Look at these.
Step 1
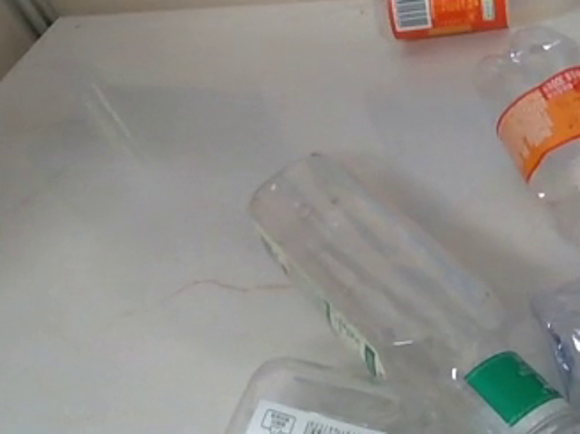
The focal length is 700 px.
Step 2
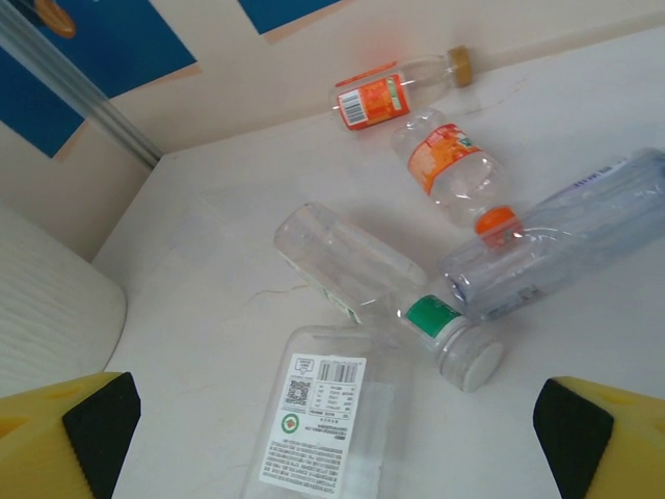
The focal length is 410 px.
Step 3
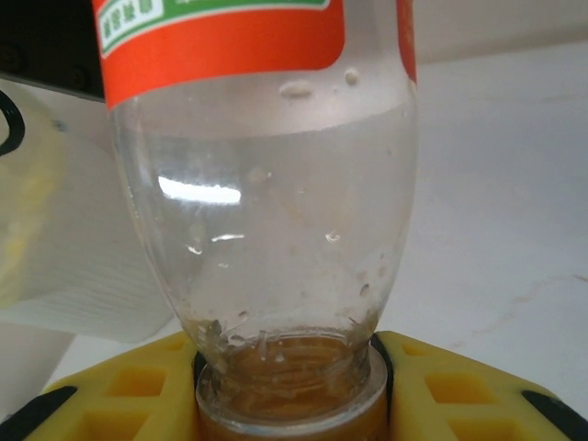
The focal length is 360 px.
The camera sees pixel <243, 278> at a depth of 0.07 meters.
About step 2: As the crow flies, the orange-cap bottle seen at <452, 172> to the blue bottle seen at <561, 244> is 0.10 meters.
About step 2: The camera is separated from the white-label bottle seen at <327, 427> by 0.25 meters.
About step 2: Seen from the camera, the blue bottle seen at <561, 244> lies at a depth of 0.27 meters.
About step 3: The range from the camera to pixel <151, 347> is 0.08 meters.
